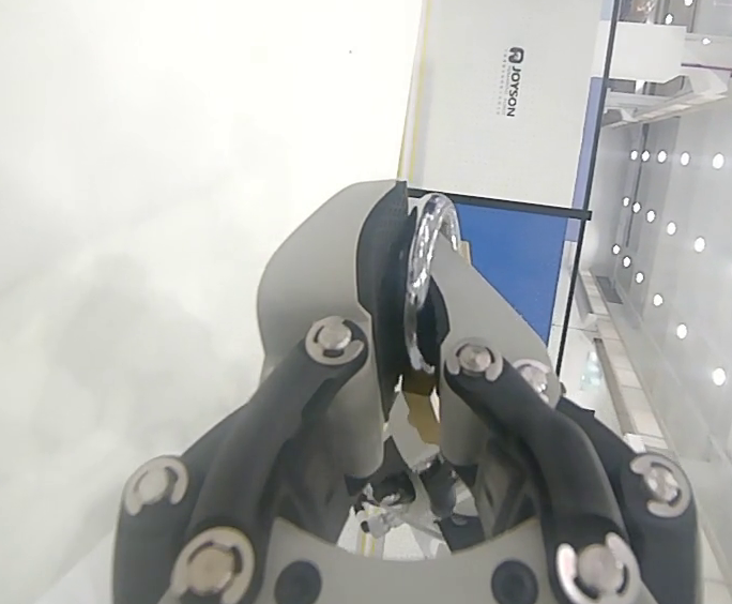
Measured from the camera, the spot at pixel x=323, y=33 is 0.37 meters away.
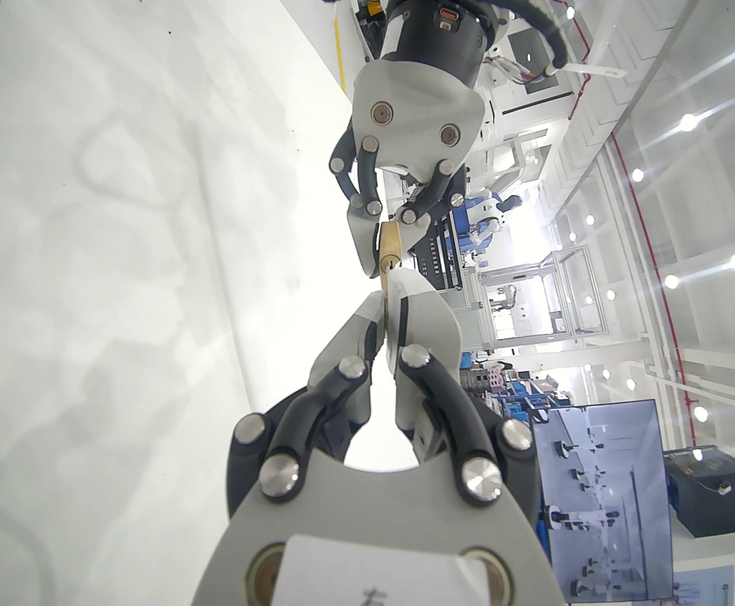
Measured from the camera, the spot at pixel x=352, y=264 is 0.43 meters away.
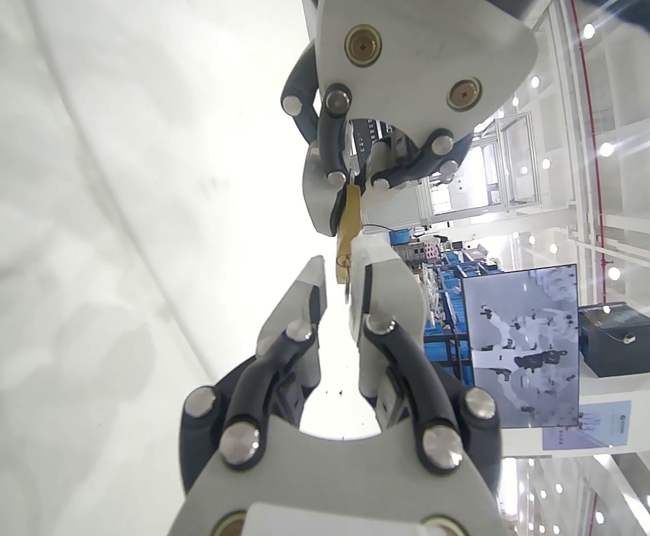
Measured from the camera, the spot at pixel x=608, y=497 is 3.75 meters away.
